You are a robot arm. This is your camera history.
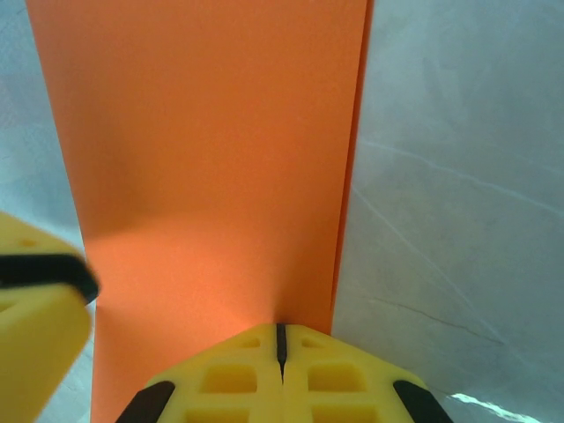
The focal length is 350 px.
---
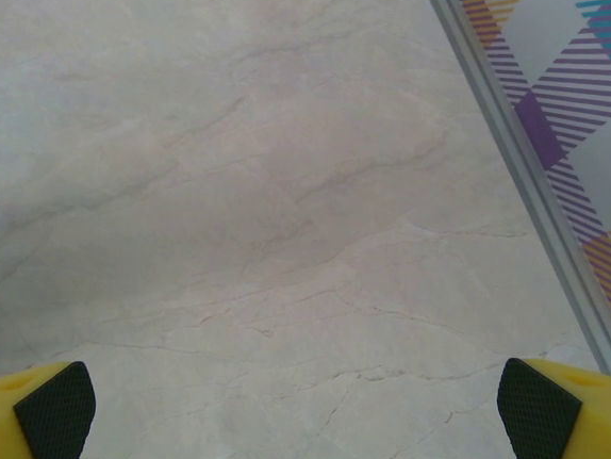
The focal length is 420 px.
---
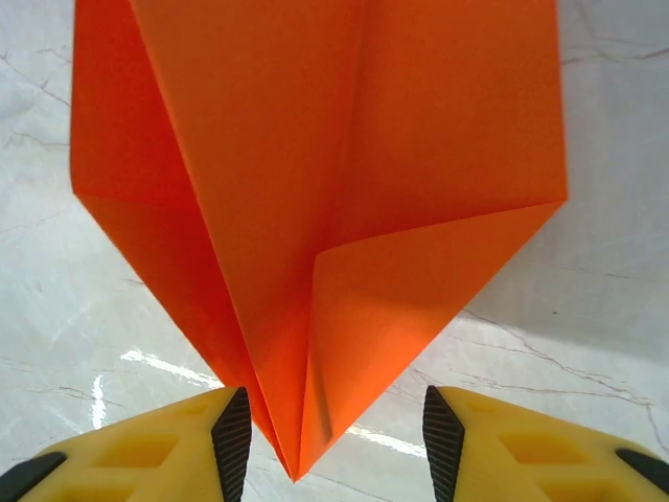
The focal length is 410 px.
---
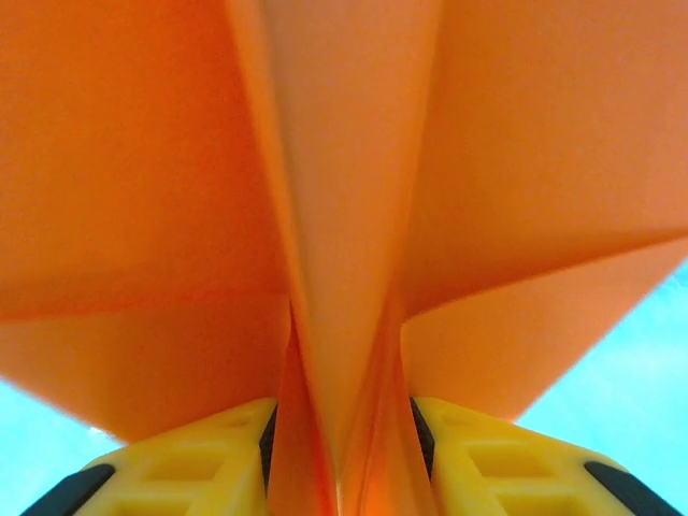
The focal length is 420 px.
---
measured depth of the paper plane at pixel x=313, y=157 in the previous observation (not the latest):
9.2 cm
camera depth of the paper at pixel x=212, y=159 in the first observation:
8.1 cm
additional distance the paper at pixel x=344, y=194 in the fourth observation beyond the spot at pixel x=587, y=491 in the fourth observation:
2.8 cm
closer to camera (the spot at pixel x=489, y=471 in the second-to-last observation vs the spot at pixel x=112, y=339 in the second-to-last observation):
The spot at pixel x=489, y=471 in the second-to-last observation
